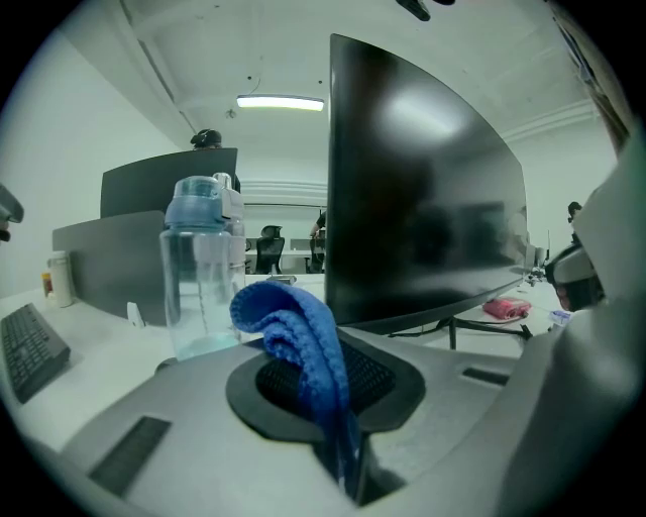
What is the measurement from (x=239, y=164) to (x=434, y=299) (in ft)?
11.842

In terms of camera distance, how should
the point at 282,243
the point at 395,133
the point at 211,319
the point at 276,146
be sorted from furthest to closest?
1. the point at 276,146
2. the point at 282,243
3. the point at 211,319
4. the point at 395,133

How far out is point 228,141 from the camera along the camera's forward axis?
2.443 meters

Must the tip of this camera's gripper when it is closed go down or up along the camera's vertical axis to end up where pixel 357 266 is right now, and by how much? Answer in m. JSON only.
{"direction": "up", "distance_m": 0.044}

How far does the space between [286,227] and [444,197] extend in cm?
342.3

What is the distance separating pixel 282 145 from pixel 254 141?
0.574 meters

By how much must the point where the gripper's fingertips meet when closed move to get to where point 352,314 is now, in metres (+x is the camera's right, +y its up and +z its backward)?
(0.023, -0.005, -0.033)

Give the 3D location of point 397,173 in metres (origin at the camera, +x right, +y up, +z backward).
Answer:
(0.075, 0.081, -0.130)

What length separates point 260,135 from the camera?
2.478 meters

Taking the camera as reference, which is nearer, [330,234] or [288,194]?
[330,234]

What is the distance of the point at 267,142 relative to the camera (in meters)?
2.607

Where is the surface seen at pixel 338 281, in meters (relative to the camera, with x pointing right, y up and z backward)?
(0.015, -0.023, -0.134)

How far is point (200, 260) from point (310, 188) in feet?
10.232

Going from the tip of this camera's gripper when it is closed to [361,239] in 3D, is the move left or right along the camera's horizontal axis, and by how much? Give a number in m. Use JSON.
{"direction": "right", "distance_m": 0.028}

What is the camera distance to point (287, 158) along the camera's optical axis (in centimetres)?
281.1

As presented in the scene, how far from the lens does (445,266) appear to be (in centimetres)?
15.7

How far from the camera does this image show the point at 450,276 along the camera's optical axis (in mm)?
161

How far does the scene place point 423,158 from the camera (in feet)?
0.437

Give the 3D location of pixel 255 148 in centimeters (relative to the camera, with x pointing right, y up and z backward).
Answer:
(-134.3, 219.0, -260.7)

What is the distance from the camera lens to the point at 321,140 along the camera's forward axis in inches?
107.41

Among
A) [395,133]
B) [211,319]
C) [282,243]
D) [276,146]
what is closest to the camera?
[395,133]

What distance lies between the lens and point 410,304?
0.153 meters

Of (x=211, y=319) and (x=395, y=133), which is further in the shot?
(x=211, y=319)

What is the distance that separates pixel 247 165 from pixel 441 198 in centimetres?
349.3

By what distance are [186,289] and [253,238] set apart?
3.198 meters

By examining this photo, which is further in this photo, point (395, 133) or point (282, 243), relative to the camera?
point (282, 243)

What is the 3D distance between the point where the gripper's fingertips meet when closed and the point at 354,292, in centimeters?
4.1
